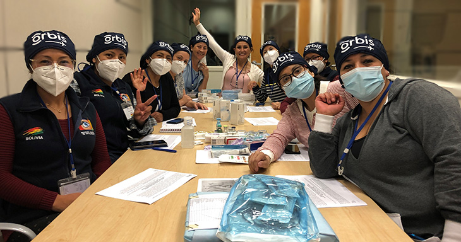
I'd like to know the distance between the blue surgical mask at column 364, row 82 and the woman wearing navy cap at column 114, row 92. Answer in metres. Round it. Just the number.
1.2
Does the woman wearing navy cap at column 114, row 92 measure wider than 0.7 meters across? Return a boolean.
false
